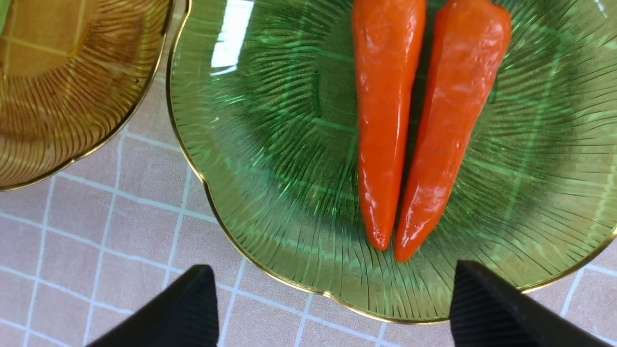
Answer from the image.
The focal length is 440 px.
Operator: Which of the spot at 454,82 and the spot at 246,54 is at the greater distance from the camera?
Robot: spot at 246,54
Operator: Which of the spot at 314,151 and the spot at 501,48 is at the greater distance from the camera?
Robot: spot at 314,151
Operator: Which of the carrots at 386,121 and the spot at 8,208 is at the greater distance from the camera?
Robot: spot at 8,208
